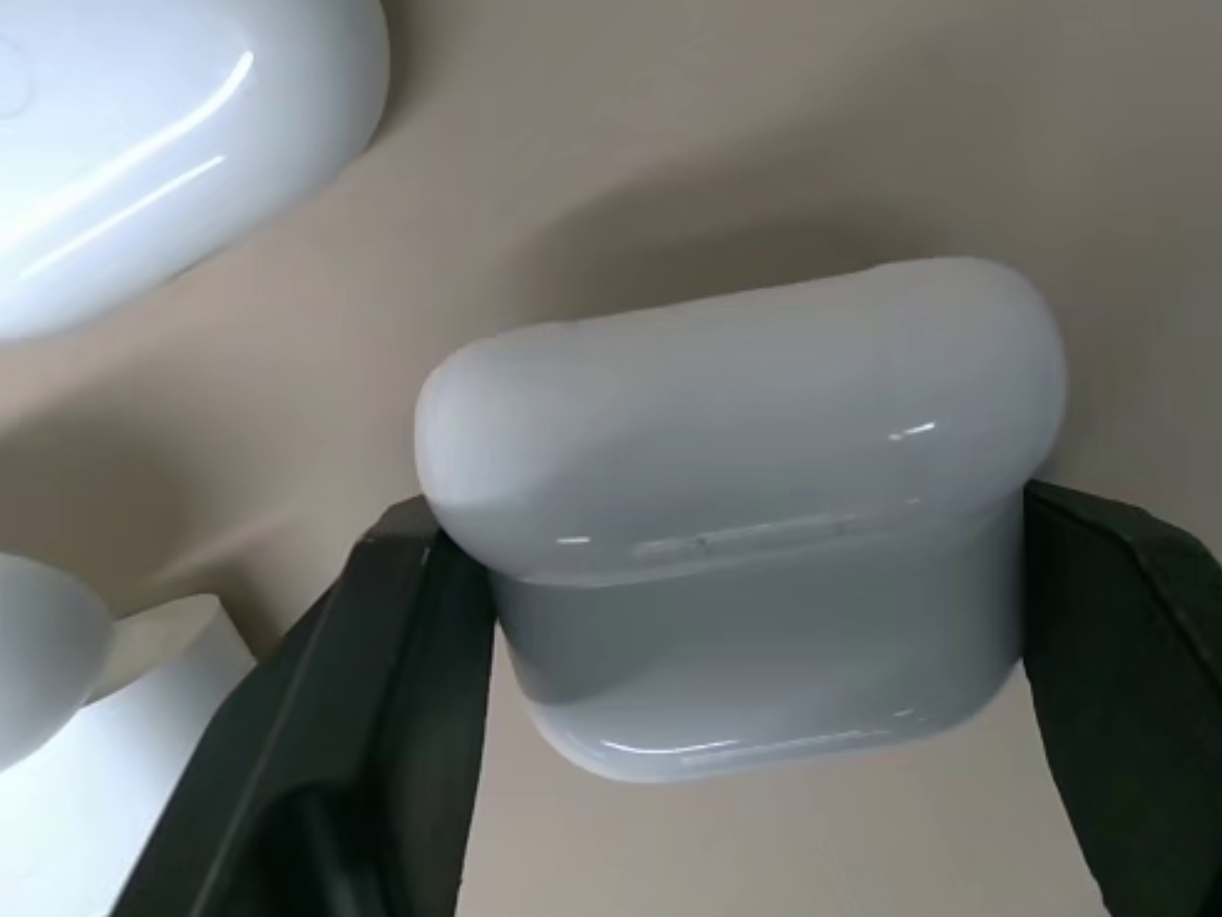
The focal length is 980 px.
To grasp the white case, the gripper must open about 0.047 m.
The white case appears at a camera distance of 0.077 m.
